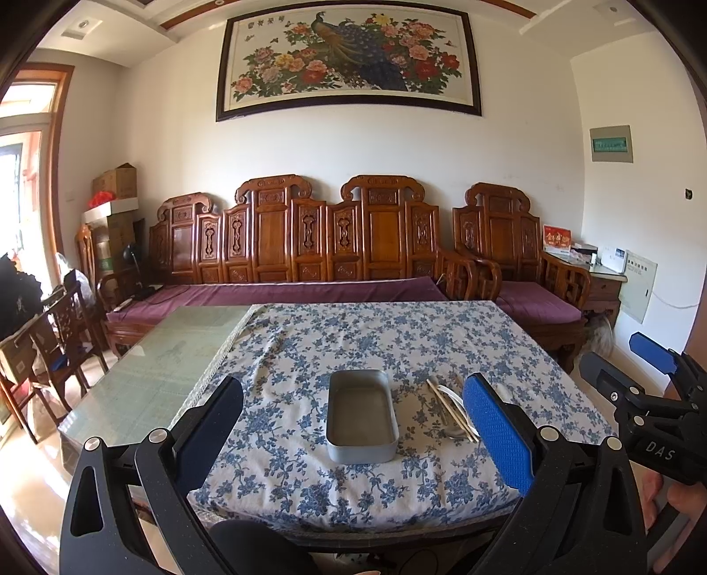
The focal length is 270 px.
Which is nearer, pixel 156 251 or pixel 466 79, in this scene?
pixel 466 79

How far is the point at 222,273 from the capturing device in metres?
1.68

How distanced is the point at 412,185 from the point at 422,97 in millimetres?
630

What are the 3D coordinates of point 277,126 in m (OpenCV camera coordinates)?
(-0.496, -1.136, 1.461)

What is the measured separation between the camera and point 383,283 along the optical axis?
157.6cm

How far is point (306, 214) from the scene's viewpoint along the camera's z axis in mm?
1618

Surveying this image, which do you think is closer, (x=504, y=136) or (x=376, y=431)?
(x=376, y=431)

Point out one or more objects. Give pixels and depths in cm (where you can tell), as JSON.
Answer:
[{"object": "blue floral cloth", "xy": [376, 340], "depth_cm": 79.5}, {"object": "carved wooden sofa", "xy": [309, 247], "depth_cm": 165.0}, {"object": "glass-topped table", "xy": [150, 376]}, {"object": "empty grey metal tray", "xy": [361, 415], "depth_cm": 51.8}]

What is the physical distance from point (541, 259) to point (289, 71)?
2.15m

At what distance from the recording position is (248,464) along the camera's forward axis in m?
0.39

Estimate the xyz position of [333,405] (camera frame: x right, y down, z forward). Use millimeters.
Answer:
(-41, 222, 548)

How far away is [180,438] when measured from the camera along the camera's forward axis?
67 mm

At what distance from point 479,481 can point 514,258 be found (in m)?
1.66

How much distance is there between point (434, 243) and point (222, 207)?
143.9 centimetres

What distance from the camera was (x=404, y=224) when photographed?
161.3 centimetres

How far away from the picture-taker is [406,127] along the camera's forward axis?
146.0 centimetres

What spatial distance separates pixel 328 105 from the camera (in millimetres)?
1413

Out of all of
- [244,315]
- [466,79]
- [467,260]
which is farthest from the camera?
[466,79]
